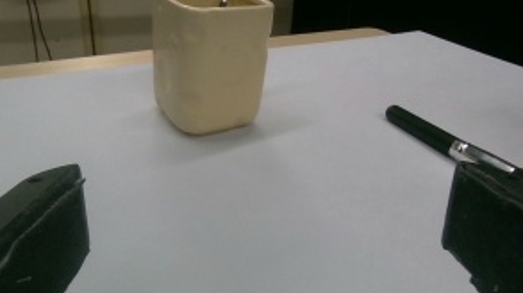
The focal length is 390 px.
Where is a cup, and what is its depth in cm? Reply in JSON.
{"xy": [209, 38], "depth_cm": 28.4}
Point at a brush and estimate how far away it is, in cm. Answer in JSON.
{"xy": [443, 142], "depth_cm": 34.2}
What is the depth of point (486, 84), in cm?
50.4
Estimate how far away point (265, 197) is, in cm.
27.6
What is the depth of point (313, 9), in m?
1.481
